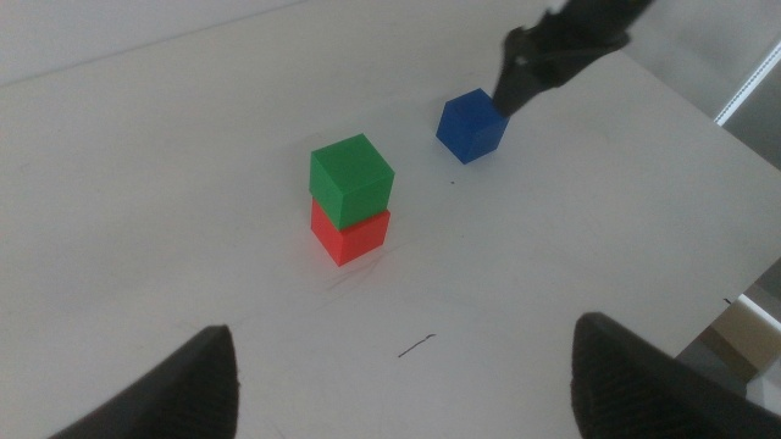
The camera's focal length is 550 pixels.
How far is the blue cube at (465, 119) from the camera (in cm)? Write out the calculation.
True span ≈ 7.5 cm
Edges: (448, 102), (494, 148)
Span in the image = √((494 - 448)² + (148 - 102)²) = 65 px
Distance from the camera = focal length × true span / span in the image = 550 × 7.5 / 65 = 63.5 cm
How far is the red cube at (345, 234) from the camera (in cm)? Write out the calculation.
True span ≈ 6.7 cm
Edges: (313, 230), (383, 240)
Span in the image = √((383 - 313)² + (240 - 230)²) = 71 px
Distance from the camera = focal length × true span / span in the image = 550 × 6.7 / 71 = 51.9 cm
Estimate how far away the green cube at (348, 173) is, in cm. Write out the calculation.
True span ≈ 6.9 cm
Edges: (335, 143), (367, 217)
Span in the image = √((367 - 335)² + (217 - 143)²) = 81 px
Distance from the camera = focal length × true span / span in the image = 550 × 6.9 / 81 = 46.9 cm
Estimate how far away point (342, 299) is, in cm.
50.2
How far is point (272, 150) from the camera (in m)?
0.61
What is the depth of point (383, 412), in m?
0.45
